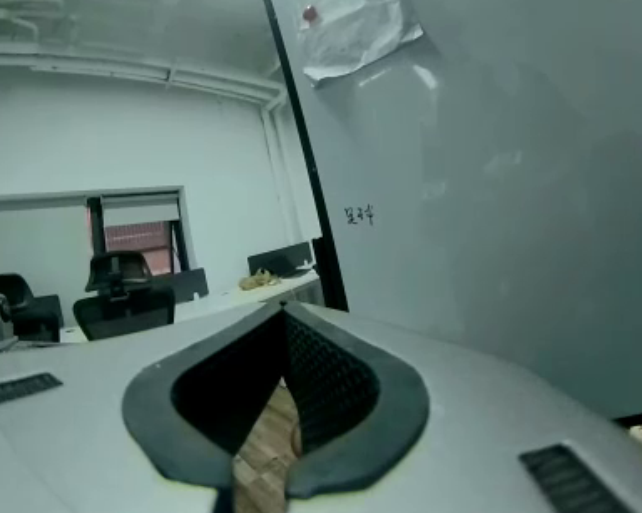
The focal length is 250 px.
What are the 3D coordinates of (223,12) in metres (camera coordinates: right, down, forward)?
(-0.950, -2.433, 1.656)

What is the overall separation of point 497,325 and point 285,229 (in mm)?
2673

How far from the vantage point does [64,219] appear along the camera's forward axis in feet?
4.682

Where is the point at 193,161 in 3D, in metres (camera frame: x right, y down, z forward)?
(-1.237, -0.881, 2.113)

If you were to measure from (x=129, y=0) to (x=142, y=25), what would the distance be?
0.328 m

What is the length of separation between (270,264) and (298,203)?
0.944 metres

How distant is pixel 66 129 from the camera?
1.274 m

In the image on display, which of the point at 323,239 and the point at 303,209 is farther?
the point at 303,209

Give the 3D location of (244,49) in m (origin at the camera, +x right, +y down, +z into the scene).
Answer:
(-0.891, -2.503, 2.305)

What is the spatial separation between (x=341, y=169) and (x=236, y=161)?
2.435m

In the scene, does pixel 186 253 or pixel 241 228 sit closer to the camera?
pixel 186 253

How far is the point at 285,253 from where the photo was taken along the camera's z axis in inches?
101.05

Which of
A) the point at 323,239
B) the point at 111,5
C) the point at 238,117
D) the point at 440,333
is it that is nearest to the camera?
the point at 440,333

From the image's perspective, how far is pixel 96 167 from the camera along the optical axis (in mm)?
1509

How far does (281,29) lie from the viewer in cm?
35.5

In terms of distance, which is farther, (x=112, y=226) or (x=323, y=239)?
(x=112, y=226)

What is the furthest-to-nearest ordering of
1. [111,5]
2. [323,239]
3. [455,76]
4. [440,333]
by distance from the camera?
[111,5], [323,239], [440,333], [455,76]

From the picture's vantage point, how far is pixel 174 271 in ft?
7.228

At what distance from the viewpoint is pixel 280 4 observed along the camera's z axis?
33.7cm

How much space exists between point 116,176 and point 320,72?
85.82 inches

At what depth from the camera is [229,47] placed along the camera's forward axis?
85.53 inches

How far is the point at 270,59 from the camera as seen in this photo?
230.1 centimetres

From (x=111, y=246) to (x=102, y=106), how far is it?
1286 millimetres
